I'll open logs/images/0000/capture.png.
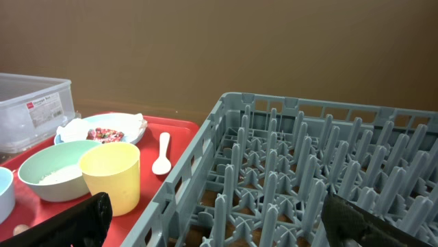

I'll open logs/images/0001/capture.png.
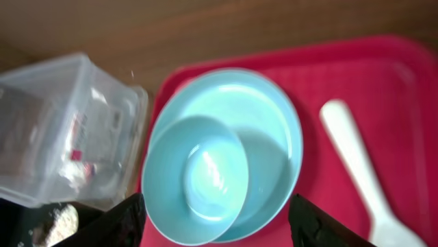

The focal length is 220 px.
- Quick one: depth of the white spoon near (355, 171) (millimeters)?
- 184 millimeters
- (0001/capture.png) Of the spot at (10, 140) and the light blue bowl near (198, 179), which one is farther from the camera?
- the spot at (10, 140)
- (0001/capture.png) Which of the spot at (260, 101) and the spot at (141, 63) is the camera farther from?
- the spot at (141, 63)
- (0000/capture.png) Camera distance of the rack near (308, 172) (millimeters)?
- 308 millimeters
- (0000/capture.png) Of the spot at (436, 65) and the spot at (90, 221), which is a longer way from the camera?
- the spot at (436, 65)
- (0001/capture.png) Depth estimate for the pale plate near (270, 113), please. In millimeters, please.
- 235 millimeters
